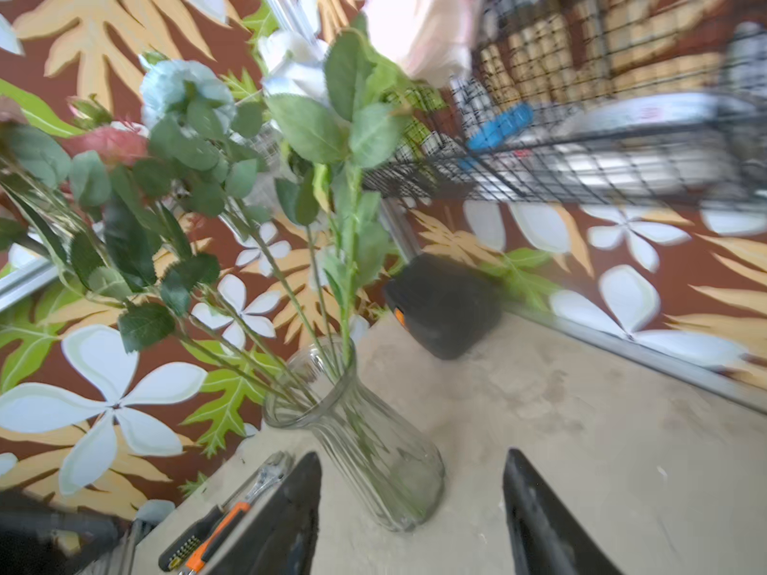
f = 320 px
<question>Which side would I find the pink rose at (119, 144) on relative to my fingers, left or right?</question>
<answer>Left</answer>
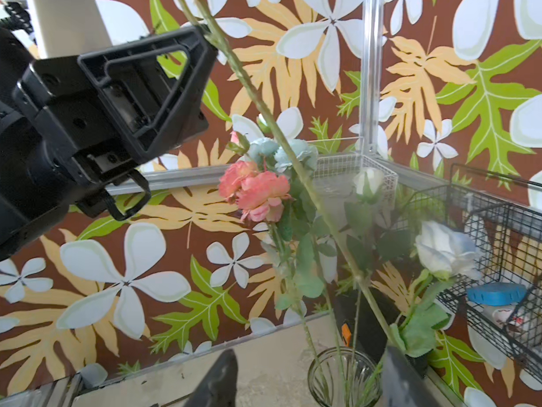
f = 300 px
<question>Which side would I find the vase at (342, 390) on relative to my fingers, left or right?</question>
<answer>Right</answer>
